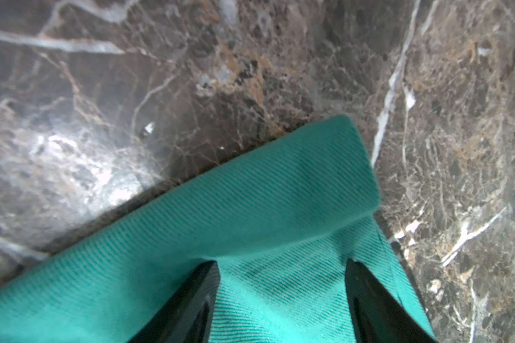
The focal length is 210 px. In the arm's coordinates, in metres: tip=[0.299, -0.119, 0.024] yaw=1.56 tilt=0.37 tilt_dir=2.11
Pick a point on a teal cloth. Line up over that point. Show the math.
Teal cloth: pixel (293, 186)
Spot straight below the gripper: (277, 263)
Error right in the image ≈ 0.006 m
Error up in the image ≈ 0.039 m
Image right, in the arm's axes = (cos(yaw), sin(yaw)) = (cos(1.56), sin(1.56)) = (0.011, 1.000)
Image up, in the arm's axes = (-sin(yaw), cos(yaw)) = (-1.000, 0.011)
Move = error right × image right + error up × image up = 0.006 × (0.011, 1.000) + 0.039 × (-1.000, 0.011) = (-0.039, 0.006) m
New position = tip + move = (0.299, -0.119) + (-0.039, 0.006) = (0.260, -0.113) m
Distance to move = √((-0.039)² + 0.006²) = 0.039 m
Lined up to begin with (within 0.02 m)? 0.039 ≥ 0.02, so no
